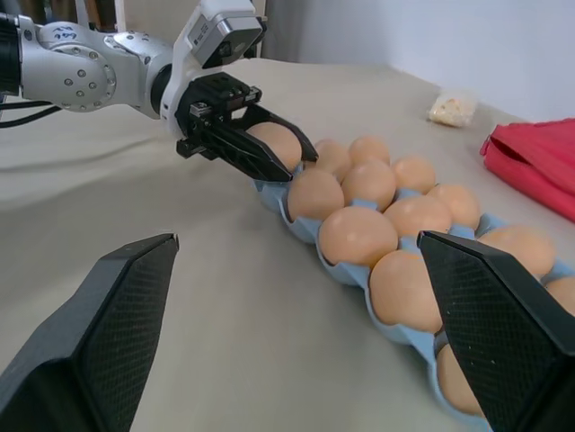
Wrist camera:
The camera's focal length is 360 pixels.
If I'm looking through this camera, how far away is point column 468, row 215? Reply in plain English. It's roughly 25.7 cm from the lens.
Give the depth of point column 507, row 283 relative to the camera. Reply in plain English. 6.7 cm from the camera.
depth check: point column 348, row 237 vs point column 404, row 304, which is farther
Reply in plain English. Farther: point column 348, row 237
